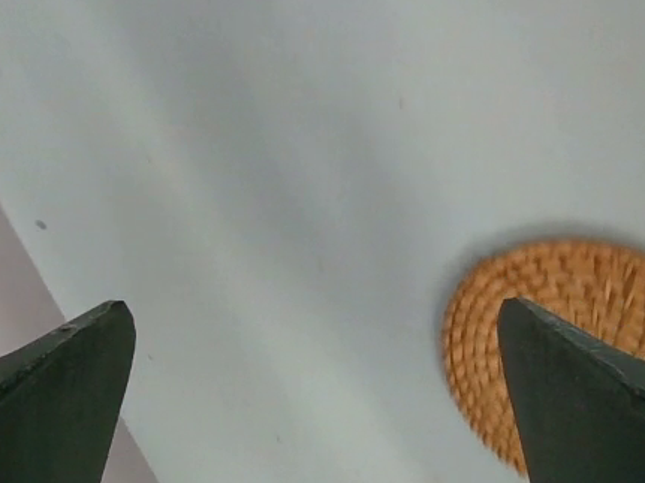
in the picture how much farther away the spot at pixel 401,296 is than the spot at pixel 641,195
=> 2.7 inches
in the picture how much farther away the spot at pixel 35,59 is than the spot at pixel 329,299
=> 2.5 inches
Less than 8 inches from the camera: is that where the spot at pixel 306,240 is?
=> no
Between the spot at pixel 401,296 and the spot at pixel 329,299, what's the distance?
=> 1.5 inches
Range to the spot at pixel 443,482?
=> 11.5 inches
